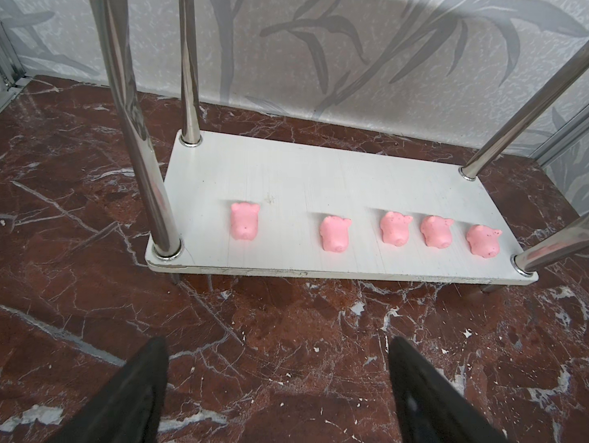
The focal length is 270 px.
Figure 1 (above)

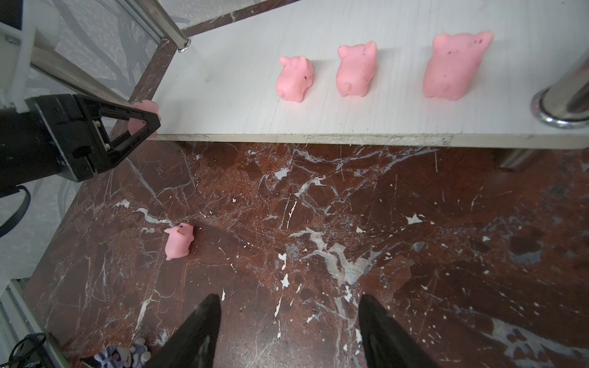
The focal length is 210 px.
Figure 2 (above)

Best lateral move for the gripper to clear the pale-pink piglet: right.
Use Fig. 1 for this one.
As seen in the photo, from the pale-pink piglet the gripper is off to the left.
